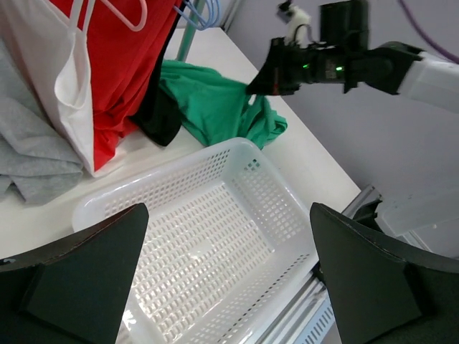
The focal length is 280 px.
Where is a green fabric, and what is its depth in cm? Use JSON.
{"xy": [212, 102], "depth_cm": 59.4}
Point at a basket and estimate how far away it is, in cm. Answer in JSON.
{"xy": [228, 254], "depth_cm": 51.4}
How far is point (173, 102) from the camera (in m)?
0.584
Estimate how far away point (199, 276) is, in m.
0.469
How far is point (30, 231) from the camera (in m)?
0.396
